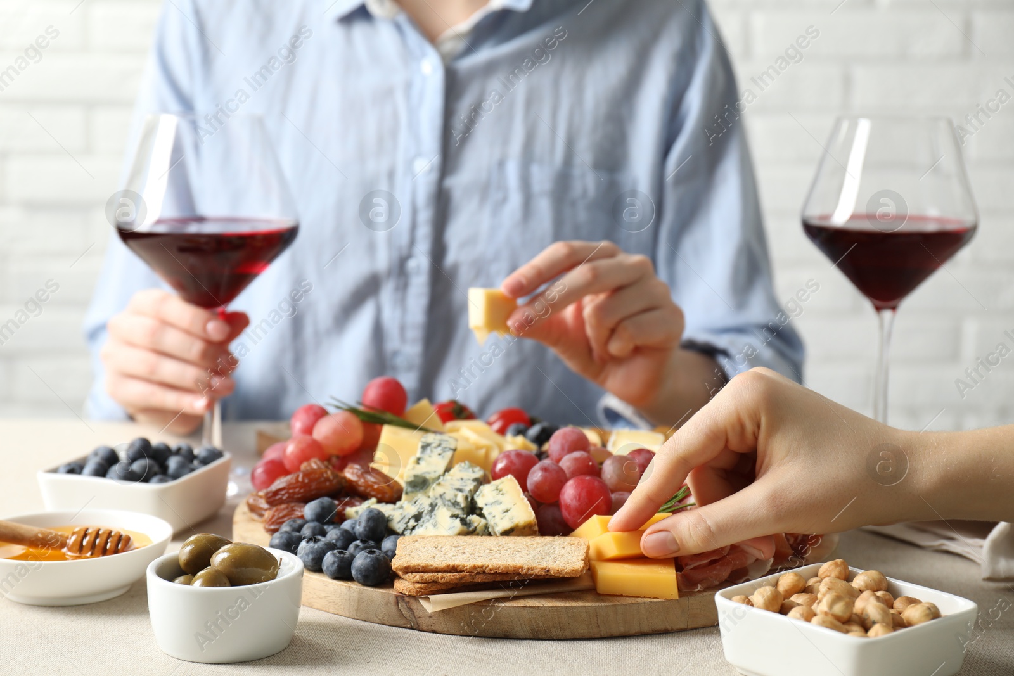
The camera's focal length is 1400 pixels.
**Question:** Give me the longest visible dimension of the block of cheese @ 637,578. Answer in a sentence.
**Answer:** It's 4.2 cm long.

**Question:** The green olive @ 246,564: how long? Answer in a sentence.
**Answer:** That's around 3.2 cm.

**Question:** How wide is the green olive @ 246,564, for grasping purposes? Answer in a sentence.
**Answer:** I'd estimate 2.0 cm.

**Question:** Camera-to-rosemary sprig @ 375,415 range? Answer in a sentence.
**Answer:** The rosemary sprig @ 375,415 sits about 87.9 cm away.

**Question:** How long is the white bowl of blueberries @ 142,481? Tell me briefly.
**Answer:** 10.9 cm or so.

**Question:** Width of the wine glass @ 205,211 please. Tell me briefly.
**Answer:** 11.3 cm wide.

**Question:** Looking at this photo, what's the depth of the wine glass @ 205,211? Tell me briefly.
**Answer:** 87.8 cm from the camera.

